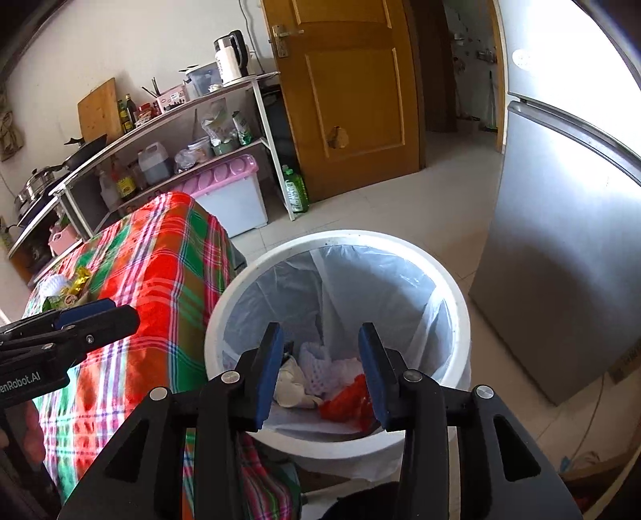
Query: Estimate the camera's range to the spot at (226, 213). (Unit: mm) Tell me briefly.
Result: It's about 1094 mm away.
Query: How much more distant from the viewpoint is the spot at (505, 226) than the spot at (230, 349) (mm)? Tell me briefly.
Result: The gap is 218 mm.
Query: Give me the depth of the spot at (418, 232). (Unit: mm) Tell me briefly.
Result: About 1013 mm from the camera.
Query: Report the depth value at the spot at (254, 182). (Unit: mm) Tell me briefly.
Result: The camera is 1044 mm from the spot at (254, 182).
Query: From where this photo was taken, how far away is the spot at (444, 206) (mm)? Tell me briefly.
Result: Approximately 1123 mm.
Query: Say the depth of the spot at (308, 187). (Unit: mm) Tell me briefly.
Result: Around 1248 mm.
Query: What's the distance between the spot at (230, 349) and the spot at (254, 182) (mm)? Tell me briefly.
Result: Around 967 mm.
